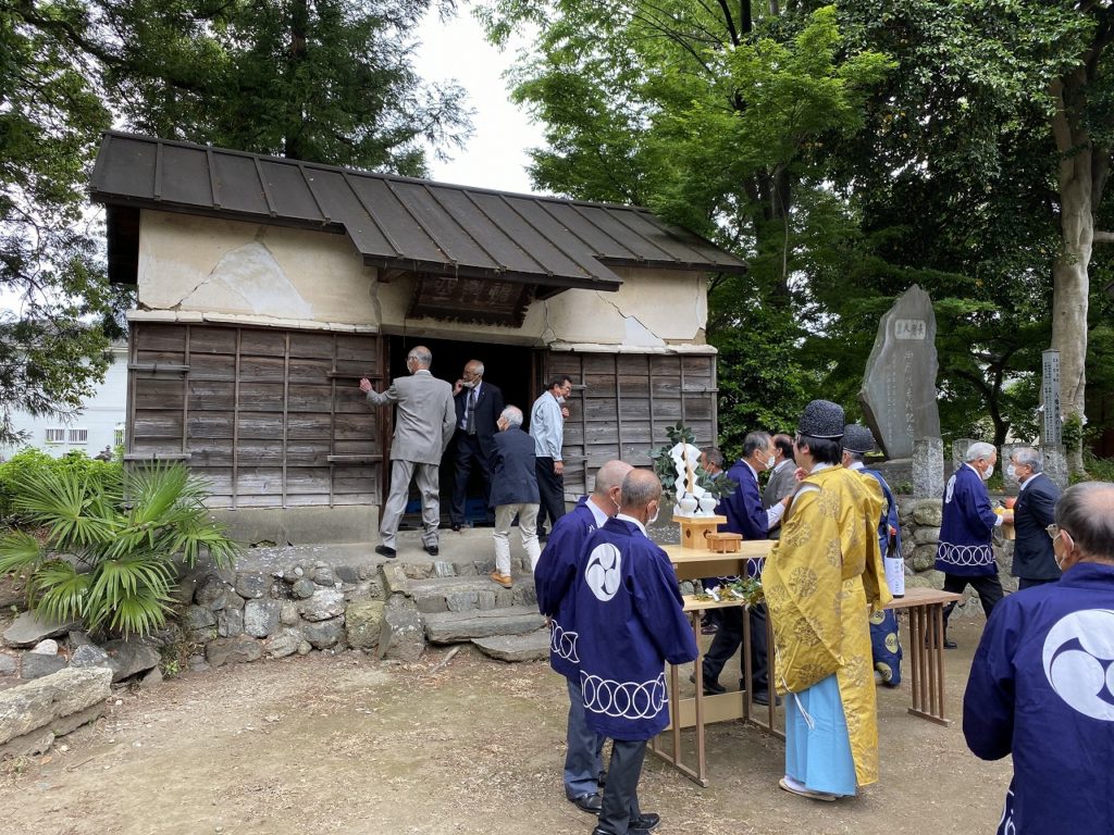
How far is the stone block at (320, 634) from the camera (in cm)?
651.6
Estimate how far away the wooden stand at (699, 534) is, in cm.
498.4
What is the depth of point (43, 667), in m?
5.164
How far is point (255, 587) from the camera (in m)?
6.555
